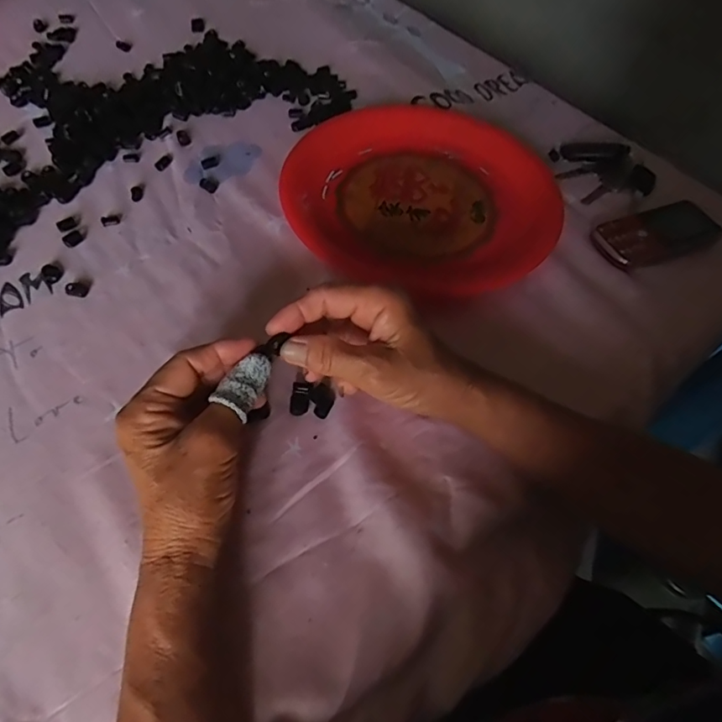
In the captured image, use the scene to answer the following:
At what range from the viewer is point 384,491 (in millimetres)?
338

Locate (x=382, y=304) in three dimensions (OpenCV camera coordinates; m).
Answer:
(0.013, -0.035, 0.319)

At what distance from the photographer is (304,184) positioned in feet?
1.585

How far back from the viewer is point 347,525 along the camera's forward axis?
32.7 cm

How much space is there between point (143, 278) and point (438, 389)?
0.894 feet

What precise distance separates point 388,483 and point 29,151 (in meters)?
0.479

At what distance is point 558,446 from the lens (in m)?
0.324

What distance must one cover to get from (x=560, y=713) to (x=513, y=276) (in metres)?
0.324

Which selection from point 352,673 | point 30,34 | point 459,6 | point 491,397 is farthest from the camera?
point 459,6

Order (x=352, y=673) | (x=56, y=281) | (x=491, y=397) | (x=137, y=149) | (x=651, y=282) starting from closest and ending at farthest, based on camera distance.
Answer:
(x=352, y=673) < (x=491, y=397) < (x=56, y=281) < (x=651, y=282) < (x=137, y=149)

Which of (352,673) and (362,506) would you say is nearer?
(352,673)

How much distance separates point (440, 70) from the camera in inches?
25.81

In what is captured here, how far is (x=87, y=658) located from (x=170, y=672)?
0.077 metres

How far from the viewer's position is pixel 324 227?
0.472m

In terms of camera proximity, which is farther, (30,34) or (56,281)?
(30,34)

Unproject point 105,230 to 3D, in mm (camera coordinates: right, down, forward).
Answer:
(-229, -117, 456)

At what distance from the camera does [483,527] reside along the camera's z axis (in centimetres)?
33.3

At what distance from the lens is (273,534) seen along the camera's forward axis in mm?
324

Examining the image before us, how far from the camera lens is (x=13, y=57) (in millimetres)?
591

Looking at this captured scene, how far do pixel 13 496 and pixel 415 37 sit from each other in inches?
27.72

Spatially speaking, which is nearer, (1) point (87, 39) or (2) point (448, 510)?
(2) point (448, 510)

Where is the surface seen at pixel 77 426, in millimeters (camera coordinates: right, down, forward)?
(-199, 46, 358)

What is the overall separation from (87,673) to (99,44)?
67.8 centimetres
